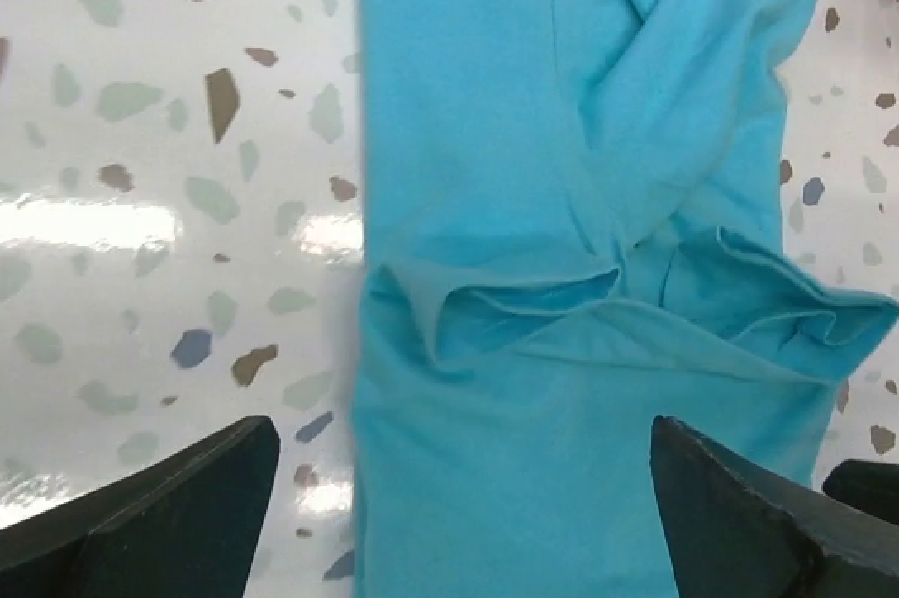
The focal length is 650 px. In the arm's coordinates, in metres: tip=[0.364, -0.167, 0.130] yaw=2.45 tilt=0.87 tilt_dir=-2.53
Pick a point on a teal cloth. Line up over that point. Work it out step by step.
Teal cloth: pixel (582, 278)
Where the gripper would land: (394, 385)
Error right in the picture ≈ 0.062 m
Error up in the picture ≈ 0.040 m
Picture right, in the arm's axes = (cos(yaw), sin(yaw)) = (cos(2.45), sin(2.45)) = (-0.770, 0.638)
Picture up, in the arm's axes = (-sin(yaw), cos(yaw)) = (-0.638, -0.770)
Move = error right · picture right + error up · picture up = 0.062 · (-0.770, 0.638) + 0.040 · (-0.638, -0.770) = (-0.073, 0.009) m
Goal = tip + move = (0.364, -0.167) + (-0.073, 0.009) = (0.291, -0.158) m
Length of the move = √((-0.073)² + 0.009²) = 0.074 m
Lined up to begin with (within 0.02 m)? 0.074 ≥ 0.02, so no
